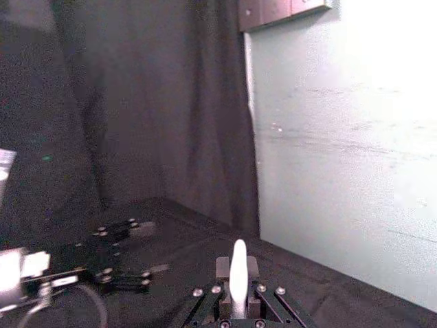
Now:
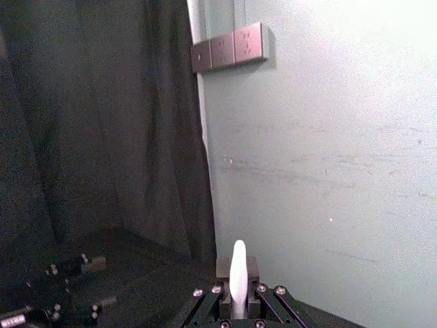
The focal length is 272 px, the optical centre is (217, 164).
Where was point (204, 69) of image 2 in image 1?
[253, 26]
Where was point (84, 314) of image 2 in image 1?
[134, 280]
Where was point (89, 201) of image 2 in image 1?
[134, 169]
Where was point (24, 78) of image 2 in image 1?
[68, 39]
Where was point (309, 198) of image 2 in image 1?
[371, 170]
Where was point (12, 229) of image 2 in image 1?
[63, 193]
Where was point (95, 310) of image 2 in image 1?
[145, 277]
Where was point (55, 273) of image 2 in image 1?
[104, 235]
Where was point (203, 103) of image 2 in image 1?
[250, 66]
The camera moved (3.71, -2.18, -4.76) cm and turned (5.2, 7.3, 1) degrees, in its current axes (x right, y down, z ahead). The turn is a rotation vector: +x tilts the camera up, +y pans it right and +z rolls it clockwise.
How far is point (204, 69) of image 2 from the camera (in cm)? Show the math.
Match in image 1: (253, 26)
Lens distortion: small
With the camera's turn undone = (253, 26) rotated by (-5.2, -7.3, -1) degrees = (215, 56)
Shift in y = 56 - 69 = -13 px
Pixels from centre = 56 - 164 = -108 px
Depth = (focal length · move down - pixels from centre · move ahead) / shift = (272 · (-2.18) - (-108) · (-4.76)) / (-13) = (-592.96 - 514.08) / (-13) = -1107.04 / (-13) = 85.2 cm
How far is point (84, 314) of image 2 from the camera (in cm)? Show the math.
Match in image 1: (134, 280)
Lens distortion: small
With the camera's turn undone = (134, 280) rotated by (-5.2, -7.3, -1) degrees = (92, 319)
Shift in x = 92 - 84 = 8 px, too small to triangulate
Depth by eye ≈ 32.9 cm
